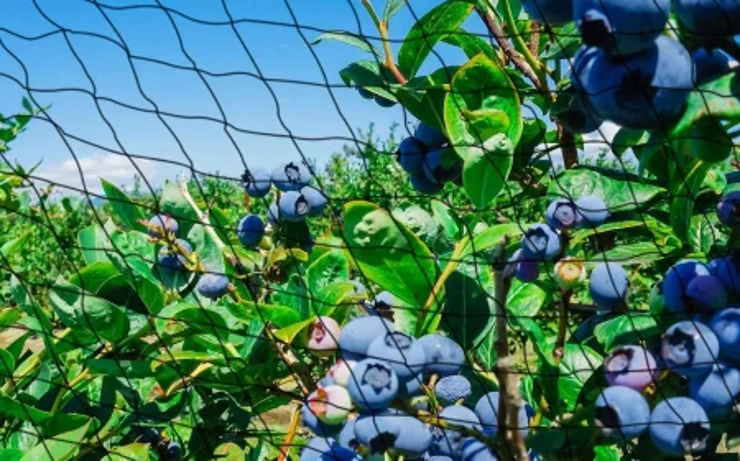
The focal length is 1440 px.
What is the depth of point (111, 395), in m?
0.578
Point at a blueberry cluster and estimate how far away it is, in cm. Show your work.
Location: (551, 239)
Opposite edges: (522, 280), (596, 196)
Apparent size = sqrt((596 - 522)^2 + (280 - 196)^2) = 112 px
Actual size: about 3.8 cm
Distance from the camera = focal length * actual size / apparent size = 1440 * 3.8 / 112 = 48.9 cm
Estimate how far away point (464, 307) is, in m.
0.499
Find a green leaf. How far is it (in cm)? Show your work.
Location: (388, 252)
Opposite edges: (346, 204), (428, 297)
Apparent size = sqrt((428 - 346)^2 + (297 - 204)^2) = 124 px
Actual size: about 4.2 cm
Distance from the camera = focal length * actual size / apparent size = 1440 * 4.2 / 124 = 48.8 cm
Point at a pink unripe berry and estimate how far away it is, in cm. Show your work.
Location: (331, 404)
Opposite edges: (309, 397), (351, 409)
Apparent size = sqrt((351 - 309)^2 + (409 - 397)^2) = 44 px
Actual size: about 1.4 cm
Distance from the camera = focal length * actual size / apparent size = 1440 * 1.4 / 44 = 45.8 cm
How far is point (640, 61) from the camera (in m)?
0.396
